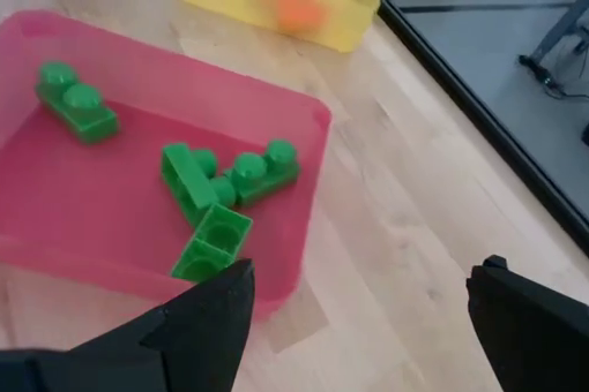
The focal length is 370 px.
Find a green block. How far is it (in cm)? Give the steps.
Location: (72, 98)
Endpoints: (60, 118), (92, 86)
Size in the image = sqrt((92 - 60)**2 + (118 - 86)**2) = 45 px
Actual size ~ 3.7 cm
Depth = focal length * actual size / size in the image = 370 * 3.7 / 45 = 30.4 cm
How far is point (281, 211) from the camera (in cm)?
32.6
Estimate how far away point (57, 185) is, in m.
0.29
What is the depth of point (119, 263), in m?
0.27
